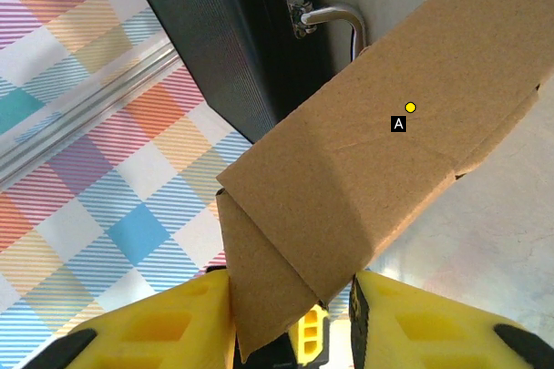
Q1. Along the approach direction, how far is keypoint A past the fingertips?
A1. 29 millimetres more.

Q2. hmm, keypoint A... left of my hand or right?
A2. Right, judging by the image.

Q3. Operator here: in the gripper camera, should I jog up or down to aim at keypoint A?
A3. Up, in the image.

